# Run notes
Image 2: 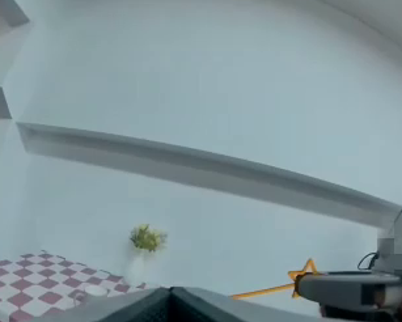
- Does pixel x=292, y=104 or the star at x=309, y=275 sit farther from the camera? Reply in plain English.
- Pixel x=292, y=104, by depth.
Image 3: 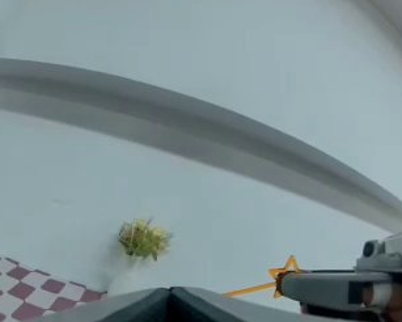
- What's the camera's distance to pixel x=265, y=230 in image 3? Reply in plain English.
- It's 0.784 m away.
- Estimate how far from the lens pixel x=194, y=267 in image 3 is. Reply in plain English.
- 0.682 m from the camera.
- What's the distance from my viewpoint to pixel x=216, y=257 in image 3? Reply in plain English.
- The camera is 0.711 m from pixel x=216, y=257 in image 3.
